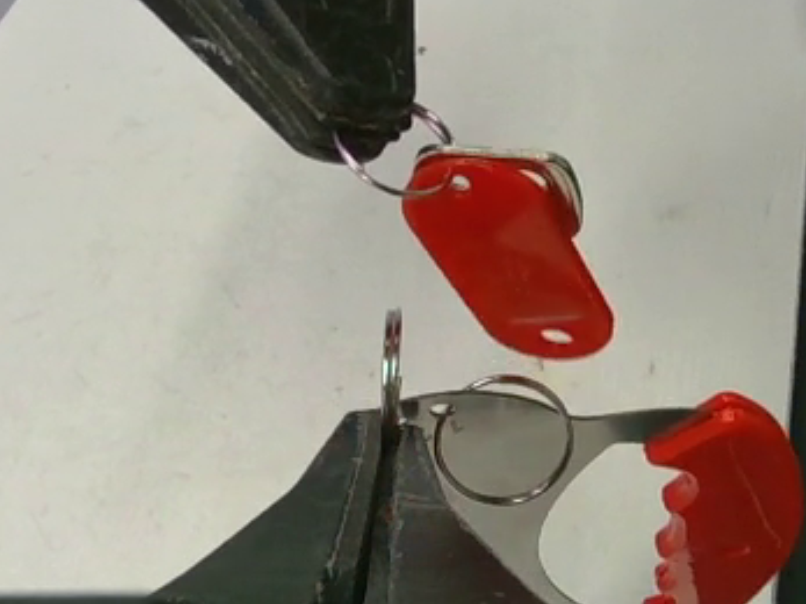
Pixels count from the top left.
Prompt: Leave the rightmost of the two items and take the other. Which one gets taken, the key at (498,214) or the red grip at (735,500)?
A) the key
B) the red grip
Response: A)

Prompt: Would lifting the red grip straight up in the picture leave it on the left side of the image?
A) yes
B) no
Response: B)

